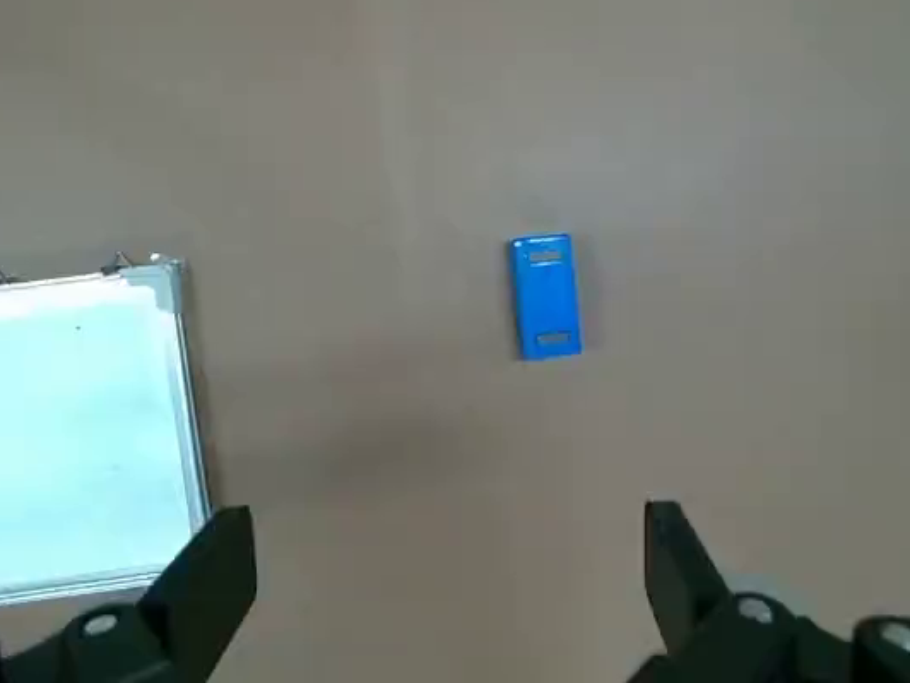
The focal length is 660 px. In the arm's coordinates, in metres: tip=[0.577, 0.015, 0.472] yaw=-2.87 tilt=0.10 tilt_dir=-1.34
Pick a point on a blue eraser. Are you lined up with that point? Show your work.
Blue eraser: at (544, 281)
Going straight down, the gripper lands at: (482, 324)
Error right in the image ≈ 0.056 m
Error up in the image ≈ 0.040 m
Image right, in the arm's axes = (cos(yaw), sin(yaw)) = (cos(-2.87), sin(-2.87)) = (-0.963, -0.268)
Image up, in the arm's axes = (-sin(yaw), cos(yaw)) = (0.268, -0.963)
Move = error right × image right + error up × image up = 0.056 × (-0.963, -0.268) + 0.040 × (0.268, -0.963) = (-0.043, -0.054) m
Target = tip + move = (0.577, 0.015) + (-0.043, -0.054) = (0.534, -0.039) m
Distance to move = √((-0.043)² + (-0.054)²) = 0.069 m
Lined up (within 0.02 m)? 0.069 ≥ 0.02, so no
